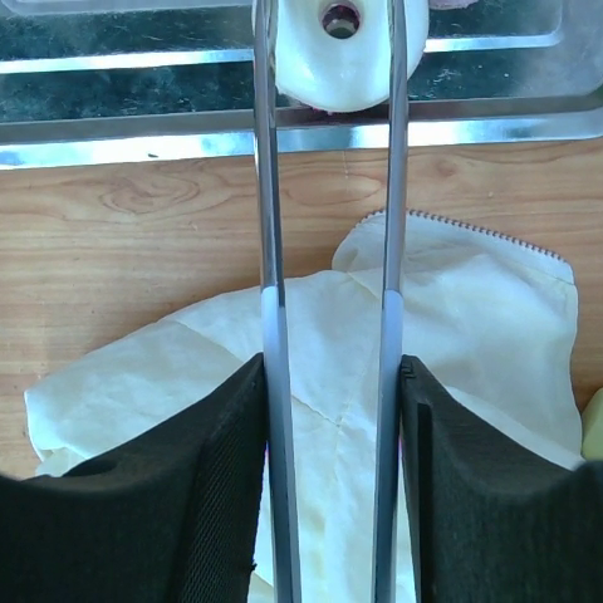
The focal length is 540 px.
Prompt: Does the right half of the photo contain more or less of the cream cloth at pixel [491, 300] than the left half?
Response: More

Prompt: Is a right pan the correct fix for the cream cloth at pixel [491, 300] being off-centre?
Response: Yes

